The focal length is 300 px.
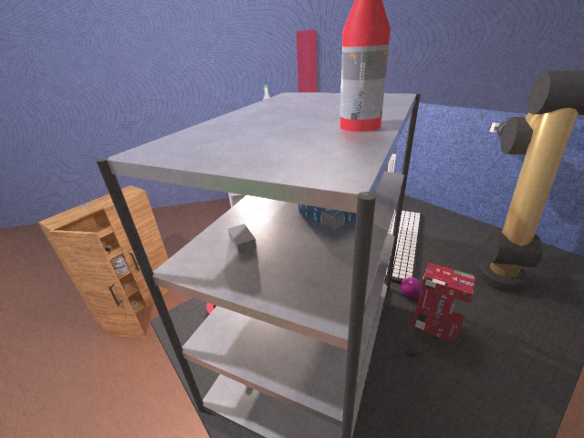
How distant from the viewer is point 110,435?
4.467 ft

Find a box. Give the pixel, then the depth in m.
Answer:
[443,301], 0.666 m

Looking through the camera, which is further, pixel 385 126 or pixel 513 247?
pixel 513 247

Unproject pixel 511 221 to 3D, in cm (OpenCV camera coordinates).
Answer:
(57.8, 0.6, 77.8)

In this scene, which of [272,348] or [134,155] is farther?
[272,348]

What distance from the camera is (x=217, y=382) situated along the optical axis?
25.02 inches

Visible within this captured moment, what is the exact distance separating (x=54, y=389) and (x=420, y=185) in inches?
83.47

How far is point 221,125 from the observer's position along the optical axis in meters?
0.446

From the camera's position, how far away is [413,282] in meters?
0.807

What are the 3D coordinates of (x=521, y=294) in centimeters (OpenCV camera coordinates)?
(63.9, 21.0, 82.3)

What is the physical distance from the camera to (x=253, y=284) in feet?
1.296

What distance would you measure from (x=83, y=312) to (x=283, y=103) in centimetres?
219.6

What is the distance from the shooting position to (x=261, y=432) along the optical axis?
0.550 metres

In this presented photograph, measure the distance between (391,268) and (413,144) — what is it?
667 millimetres

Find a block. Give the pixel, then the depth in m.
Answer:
(242, 238), 0.456 m

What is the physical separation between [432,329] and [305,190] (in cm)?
65.1

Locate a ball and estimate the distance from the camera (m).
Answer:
(411, 287), 0.803 m

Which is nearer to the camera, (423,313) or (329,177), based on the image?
(329,177)

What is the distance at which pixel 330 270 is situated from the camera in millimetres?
410

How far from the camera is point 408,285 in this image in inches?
31.80
